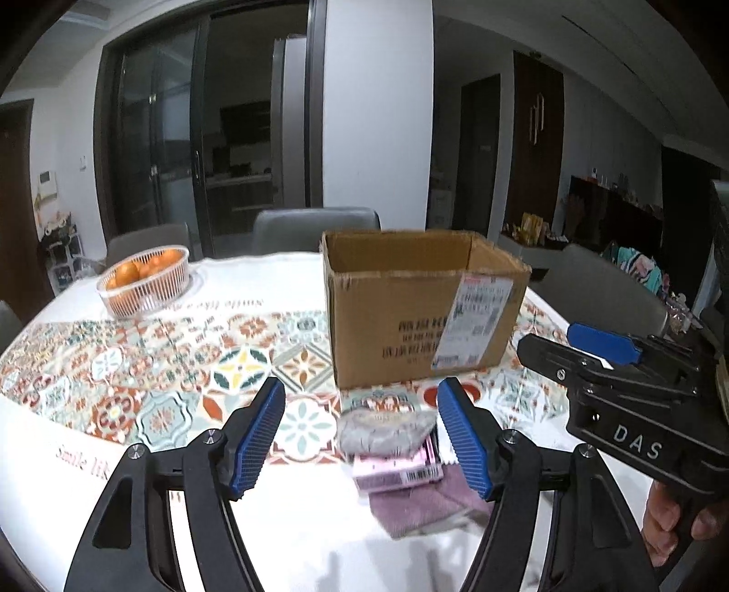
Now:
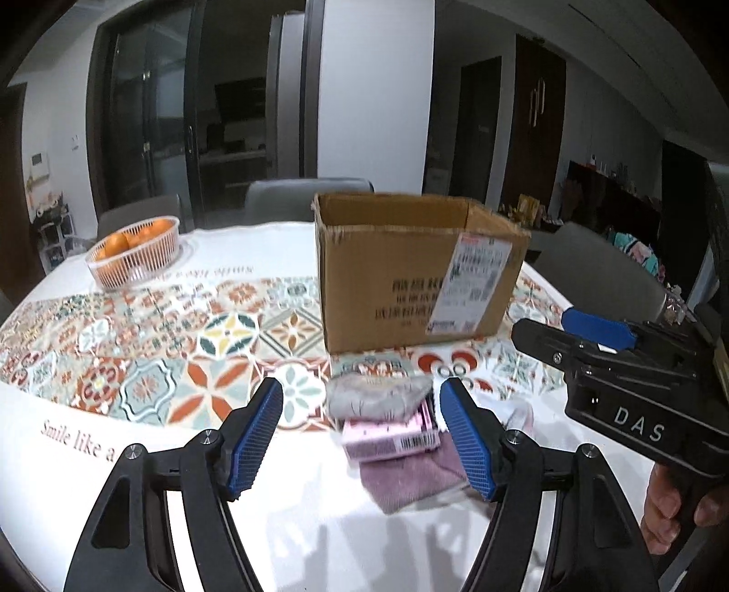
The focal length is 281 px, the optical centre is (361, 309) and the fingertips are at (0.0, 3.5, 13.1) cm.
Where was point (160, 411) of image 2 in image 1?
[177, 442]
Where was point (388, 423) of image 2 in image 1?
[395, 458]
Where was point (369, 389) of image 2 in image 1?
[378, 426]
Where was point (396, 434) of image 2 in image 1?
[402, 468]
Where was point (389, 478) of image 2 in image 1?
[396, 507]
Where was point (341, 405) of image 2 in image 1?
[351, 442]
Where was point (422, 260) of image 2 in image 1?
[426, 302]
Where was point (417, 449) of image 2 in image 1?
[421, 481]
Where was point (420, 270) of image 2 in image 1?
[425, 311]
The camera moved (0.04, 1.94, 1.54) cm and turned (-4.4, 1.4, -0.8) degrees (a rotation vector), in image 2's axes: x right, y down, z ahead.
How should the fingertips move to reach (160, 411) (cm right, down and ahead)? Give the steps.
Match in image 1: (177, 442)
Lens distortion: too large to triangulate
Depth by eye ≈ 23.0 cm
Right of the camera ≈ -21.7 cm
Down from the camera ≈ 10.9 cm
Offset = (right, down, depth) - fingertips = (-21.7, 10.9, 23.0) - (0.0, 3.5, 13.1) = (-21.7, 7.4, 9.9) cm
Would the fingertips close on that exact spot? no
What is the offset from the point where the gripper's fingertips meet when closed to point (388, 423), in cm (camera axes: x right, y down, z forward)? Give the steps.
Match in image 1: (395, 458)
Lens distortion: too large to triangulate
Depth by eye ≈ 19.4 cm
Right of the camera ≈ 2.0 cm
Down from the camera ≈ 8.4 cm
Offset = (right, down, depth) - fingertips = (2.0, 8.4, 19.4) - (0.0, 3.5, 13.1) = (2.0, 4.9, 6.3) cm
Would the fingertips close on that exact spot? no
